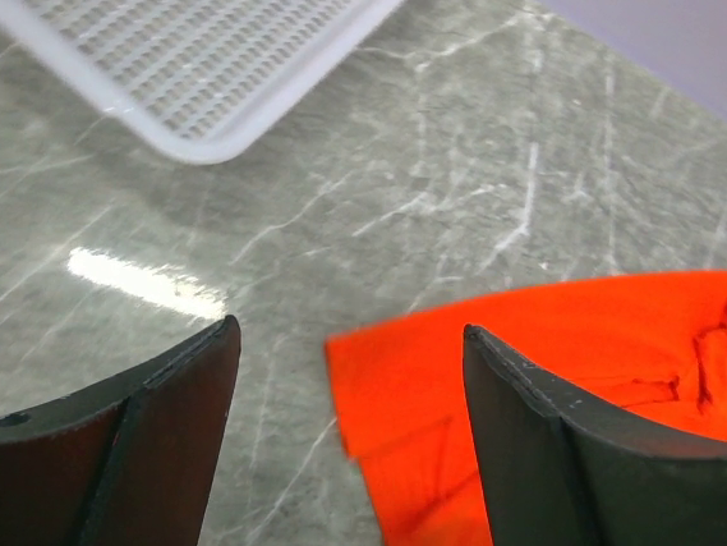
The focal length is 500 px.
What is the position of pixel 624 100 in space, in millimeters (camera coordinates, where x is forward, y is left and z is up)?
(567, -300, 198)

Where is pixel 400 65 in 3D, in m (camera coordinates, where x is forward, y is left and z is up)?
(0.469, -0.035, 0.195)

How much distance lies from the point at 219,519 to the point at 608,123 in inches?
21.50

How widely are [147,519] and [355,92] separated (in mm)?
413

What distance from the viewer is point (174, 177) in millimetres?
380

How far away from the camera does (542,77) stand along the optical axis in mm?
528

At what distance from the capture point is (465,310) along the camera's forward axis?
1.403 ft

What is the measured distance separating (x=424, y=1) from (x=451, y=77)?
8.1 cm

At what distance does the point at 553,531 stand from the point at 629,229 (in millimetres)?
534

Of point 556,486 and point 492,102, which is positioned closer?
point 556,486

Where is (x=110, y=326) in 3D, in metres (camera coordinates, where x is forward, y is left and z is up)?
(0.348, 0.176, -0.037)

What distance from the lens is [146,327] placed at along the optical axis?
0.356 metres

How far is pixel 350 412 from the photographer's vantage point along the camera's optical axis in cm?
38.1

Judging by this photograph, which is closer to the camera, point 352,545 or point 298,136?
point 352,545

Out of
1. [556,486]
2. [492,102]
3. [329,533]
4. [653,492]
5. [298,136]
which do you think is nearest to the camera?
[653,492]

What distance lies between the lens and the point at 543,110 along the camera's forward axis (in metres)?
0.521

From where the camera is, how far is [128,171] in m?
0.369

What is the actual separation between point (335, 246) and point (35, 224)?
8.47 inches

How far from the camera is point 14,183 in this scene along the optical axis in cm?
34.3

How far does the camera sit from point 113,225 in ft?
1.181

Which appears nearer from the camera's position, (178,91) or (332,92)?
(178,91)

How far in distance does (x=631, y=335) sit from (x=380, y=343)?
0.913 ft

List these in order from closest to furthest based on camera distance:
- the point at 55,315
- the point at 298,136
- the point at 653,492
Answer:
1. the point at 653,492
2. the point at 55,315
3. the point at 298,136
